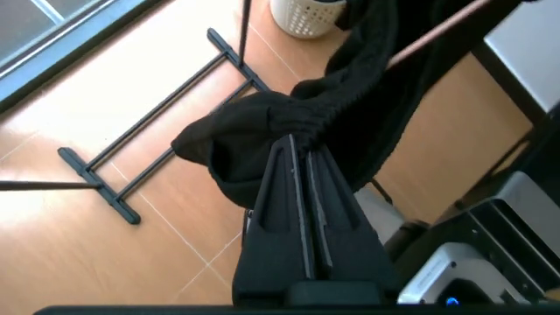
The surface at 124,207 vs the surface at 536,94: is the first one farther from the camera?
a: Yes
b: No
b: No
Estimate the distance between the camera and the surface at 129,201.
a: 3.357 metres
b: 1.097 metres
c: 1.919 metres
b: 1.097 metres
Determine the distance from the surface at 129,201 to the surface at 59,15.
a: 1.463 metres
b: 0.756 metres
b: 0.756 metres
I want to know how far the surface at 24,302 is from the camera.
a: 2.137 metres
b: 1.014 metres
b: 1.014 metres
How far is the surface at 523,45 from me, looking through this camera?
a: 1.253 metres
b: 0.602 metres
a: 1.253 metres
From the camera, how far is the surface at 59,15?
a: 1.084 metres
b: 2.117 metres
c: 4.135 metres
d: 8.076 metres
a: 1.084 metres
